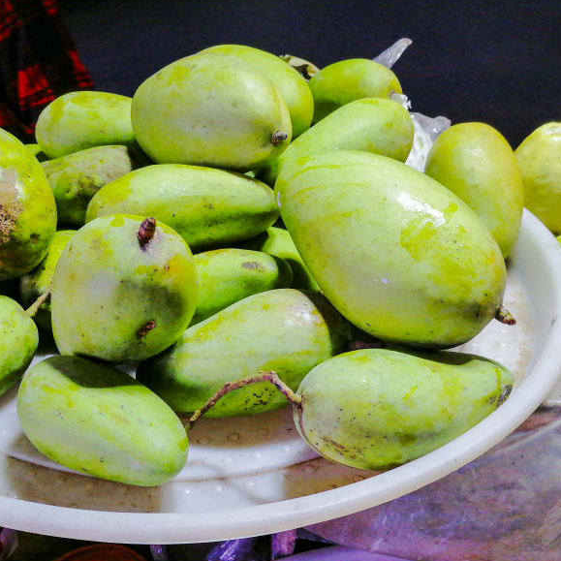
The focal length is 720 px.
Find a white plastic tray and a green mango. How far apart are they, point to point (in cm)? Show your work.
White plastic tray: at (217, 458), depth ≈ 38.9 cm
Green mango: at (393, 248), depth ≈ 36.7 cm
Gap in the image plane ≈ 14.2 cm
Depth gap = 38.9 - 36.7 = 2.2 cm
Distance = sqrt(gap in the image plane^2 + depth gap^2) = sqrt(14.2^2 + 2.2^2) = 14.4 cm
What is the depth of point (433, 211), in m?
0.374
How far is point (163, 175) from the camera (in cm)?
42.5
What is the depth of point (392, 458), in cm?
36.0
